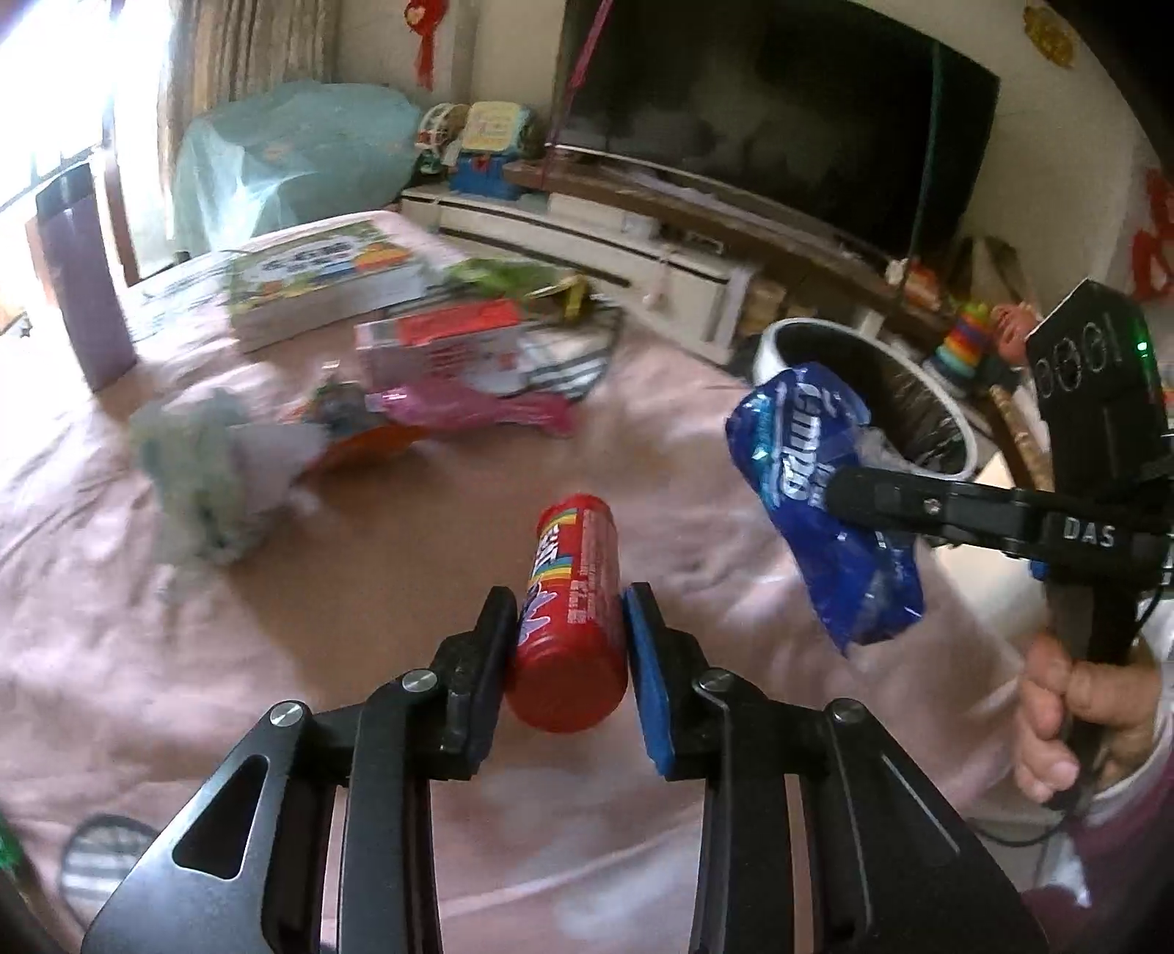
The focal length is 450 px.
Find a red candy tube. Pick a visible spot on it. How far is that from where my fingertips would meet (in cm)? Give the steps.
Where the fingertips would meet: at (563, 600), depth ≈ 13.1 cm
Red candy tube: at (571, 608), depth ≈ 10.1 cm
Forward = object depth - fingertip depth = 10.1 - 13.1 = -3.0 cm
Right of the fingertips ≈ 0.2 cm
Down from the fingertips ≈ -0.6 cm
Straight-line distance = √(forward² + right² + down²) = √((-3.0)² + 0.2² + (-0.6)²) = 3.1 cm
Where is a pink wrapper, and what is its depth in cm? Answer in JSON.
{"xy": [469, 407], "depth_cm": 21.3}
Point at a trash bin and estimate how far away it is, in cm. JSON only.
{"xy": [946, 433], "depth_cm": 28.9}
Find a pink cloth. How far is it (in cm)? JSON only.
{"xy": [366, 587], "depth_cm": 16.5}
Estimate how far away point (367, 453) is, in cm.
19.5
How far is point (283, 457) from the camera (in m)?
0.147
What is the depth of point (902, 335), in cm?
87.1
